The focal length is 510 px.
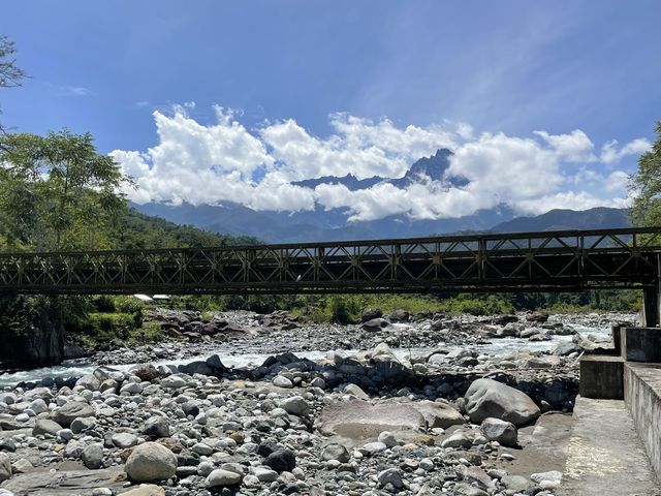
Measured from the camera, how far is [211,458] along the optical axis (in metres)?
9.03

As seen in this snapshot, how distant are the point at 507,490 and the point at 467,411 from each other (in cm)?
528

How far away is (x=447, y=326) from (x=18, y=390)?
40604mm

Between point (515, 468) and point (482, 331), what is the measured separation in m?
41.1

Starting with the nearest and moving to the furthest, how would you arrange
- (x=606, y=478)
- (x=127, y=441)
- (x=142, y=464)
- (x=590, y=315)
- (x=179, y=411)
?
(x=606, y=478)
(x=142, y=464)
(x=127, y=441)
(x=179, y=411)
(x=590, y=315)

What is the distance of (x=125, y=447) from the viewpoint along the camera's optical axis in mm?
9523

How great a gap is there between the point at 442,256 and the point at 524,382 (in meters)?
5.64

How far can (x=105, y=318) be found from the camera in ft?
123

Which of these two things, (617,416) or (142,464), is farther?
(617,416)

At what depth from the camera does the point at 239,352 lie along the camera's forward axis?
33438mm

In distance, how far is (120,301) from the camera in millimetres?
43062

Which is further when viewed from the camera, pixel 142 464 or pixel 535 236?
pixel 535 236

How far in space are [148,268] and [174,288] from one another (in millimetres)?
4782

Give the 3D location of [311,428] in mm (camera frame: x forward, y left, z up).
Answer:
(12211, 455, -4294)

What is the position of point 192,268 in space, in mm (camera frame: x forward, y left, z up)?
(26812, 7214, -1054)

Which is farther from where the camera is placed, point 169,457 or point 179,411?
point 179,411

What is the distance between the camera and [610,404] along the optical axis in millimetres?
12305

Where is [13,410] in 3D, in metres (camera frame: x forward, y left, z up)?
(13.34, 8.24, -4.23)

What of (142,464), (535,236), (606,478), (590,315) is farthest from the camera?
(590,315)

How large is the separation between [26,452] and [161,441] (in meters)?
2.60

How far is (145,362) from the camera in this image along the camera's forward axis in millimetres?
28266

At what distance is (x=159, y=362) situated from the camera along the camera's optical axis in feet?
92.8

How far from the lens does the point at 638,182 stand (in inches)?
1272
